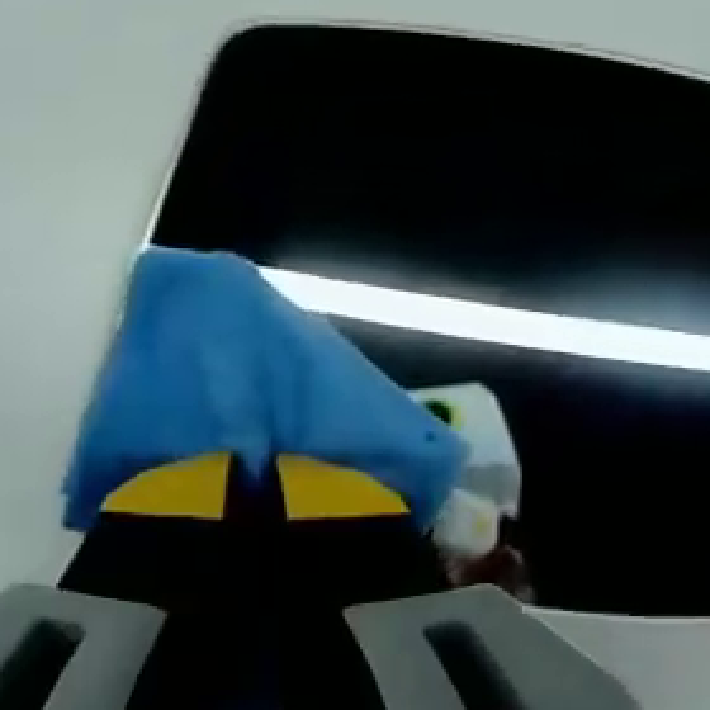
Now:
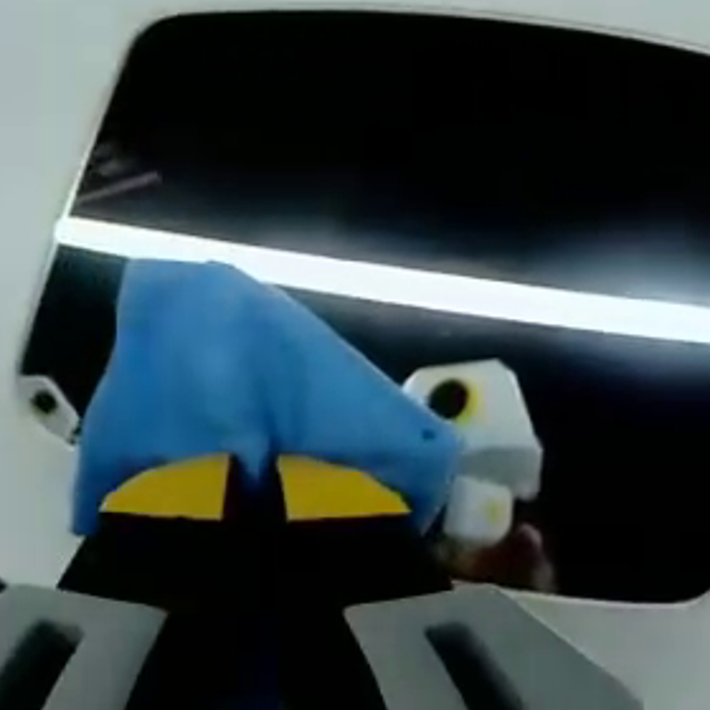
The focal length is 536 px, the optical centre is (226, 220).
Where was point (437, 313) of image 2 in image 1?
[505, 347]
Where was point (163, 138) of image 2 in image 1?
[220, 159]
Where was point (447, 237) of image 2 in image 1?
[518, 271]
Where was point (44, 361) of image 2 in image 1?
hidden
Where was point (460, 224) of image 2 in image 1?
[530, 258]
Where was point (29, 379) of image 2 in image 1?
hidden
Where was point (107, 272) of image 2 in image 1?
hidden
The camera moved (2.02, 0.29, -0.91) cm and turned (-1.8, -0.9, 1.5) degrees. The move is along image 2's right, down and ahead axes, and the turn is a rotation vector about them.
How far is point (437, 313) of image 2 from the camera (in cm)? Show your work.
Same point in image 1: (505, 347)
Lens distortion: too large to triangulate
Estimated depth: about 12.7 cm
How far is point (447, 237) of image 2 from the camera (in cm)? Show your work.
Same point in image 1: (518, 271)
Lens distortion: too large to triangulate
Estimated depth: about 13.2 cm
